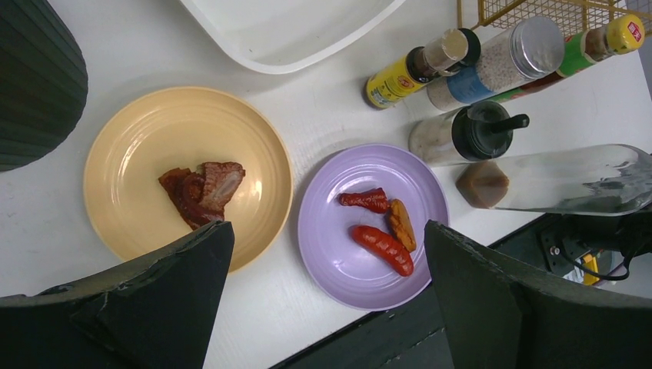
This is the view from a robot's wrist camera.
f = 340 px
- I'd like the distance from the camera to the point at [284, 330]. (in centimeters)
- 39.1 centimeters.
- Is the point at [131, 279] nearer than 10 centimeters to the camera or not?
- Yes.
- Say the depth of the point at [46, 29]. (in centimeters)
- 24.0 centimeters.
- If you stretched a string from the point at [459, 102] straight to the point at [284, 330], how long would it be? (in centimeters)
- 35.1 centimeters.
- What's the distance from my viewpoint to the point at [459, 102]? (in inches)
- 16.5 inches.
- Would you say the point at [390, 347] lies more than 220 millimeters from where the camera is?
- Yes.
